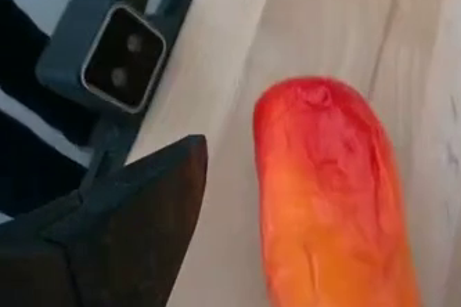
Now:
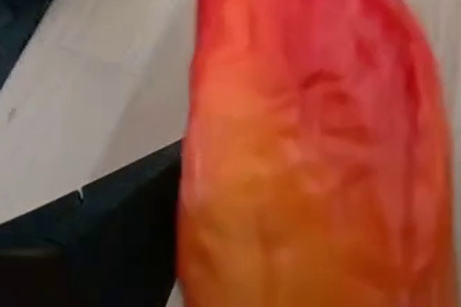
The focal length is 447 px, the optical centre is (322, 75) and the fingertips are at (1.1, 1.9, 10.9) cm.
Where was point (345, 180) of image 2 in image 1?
[344, 214]
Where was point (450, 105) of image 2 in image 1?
[409, 162]
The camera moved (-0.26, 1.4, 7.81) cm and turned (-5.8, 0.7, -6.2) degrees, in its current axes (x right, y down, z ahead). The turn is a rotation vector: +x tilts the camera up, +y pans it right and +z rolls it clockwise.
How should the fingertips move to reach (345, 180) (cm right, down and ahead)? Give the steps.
In image 1: (344, 214)
Lens distortion: small
Corrected for the turn = (344, 214) rotated by (5.8, -0.7, 6.2) degrees = (326, 167)
Parallax in x = 326 − 345 = -19 px
Pixels from centre = 326 − 322 = 4 px
Depth = (focal length × move right − pixels from centre × move ahead) ÷ parallax = (447 × (-0.26) − 4 × 7.81) ÷ (-19) = (-116.22 − 31.24) ÷ (-19) = -147.46 ÷ (-19) = 7.8 cm
Right of the camera = (x − centre x) × depth ÷ focal length = (345 − 322) × 7.8 ÷ 447 = 0.4 cm
Down from the camera = (y − centre y) × depth ÷ focal length = (180 − 75) × 7.8 ÷ 447 = 1.8 cm
Offset = (right, down, depth) − fingertips = (0.4, 1.8, 7.8) − (1.1, 1.9, 10.9) = (-0.7, -0.1, -3.1) cm
Would closing now pinch that exact spot? maybe
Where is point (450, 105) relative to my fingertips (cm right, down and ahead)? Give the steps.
In image 1: (409, 162)
Lens distortion: small
Corrected for the turn = (409, 162) rotated by (5.8, -0.7, 6.2) degrees = (395, 124)
Parallax in x = 395 − 450 = -55 px
Pixels from centre = 395 − 322 = 73 px
Depth = (focal length × move right − pixels from centre × move ahead) ÷ parallax = (447 × (-0.26) − 73 × 7.81) ÷ (-55) = (-116.22 − 570.13) ÷ (-55) = -686.35 ÷ (-55) = 12.5 cm
Right of the camera = (x − centre x) × depth ÷ focal length = (450 − 322) × 12.5 ÷ 447 = 3.6 cm
Down from the camera = (y − centre y) × depth ÷ focal length = (105 − 75) × 12.5 ÷ 447 = 0.8 cm
Offset = (right, down, depth) − fingertips = (3.6, 0.8, 12.5) − (1.1, 1.9, 10.9) = (2.5, -1.1, 1.6) cm
Would closing now pinch that exact spot? no
